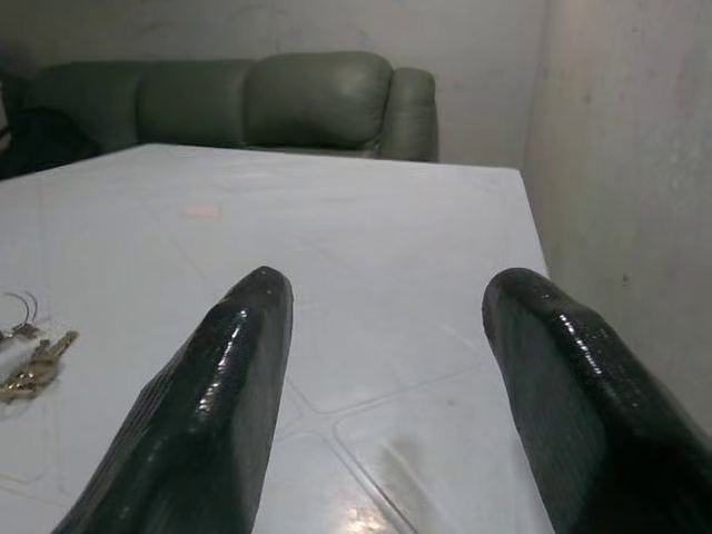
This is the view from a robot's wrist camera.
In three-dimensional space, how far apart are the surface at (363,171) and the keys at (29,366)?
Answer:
25.7 inches
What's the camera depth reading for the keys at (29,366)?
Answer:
10.6 inches
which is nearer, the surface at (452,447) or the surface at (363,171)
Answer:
The surface at (452,447)
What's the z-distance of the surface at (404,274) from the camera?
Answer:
15.4 inches
